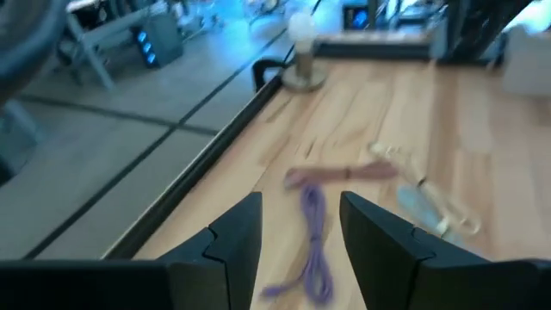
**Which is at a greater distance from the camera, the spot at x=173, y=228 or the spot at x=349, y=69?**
The spot at x=349, y=69.

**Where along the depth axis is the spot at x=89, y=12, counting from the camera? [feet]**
10.1 feet.

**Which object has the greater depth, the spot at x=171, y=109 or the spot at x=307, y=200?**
The spot at x=171, y=109.

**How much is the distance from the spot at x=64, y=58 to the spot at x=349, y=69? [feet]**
12.9 feet.

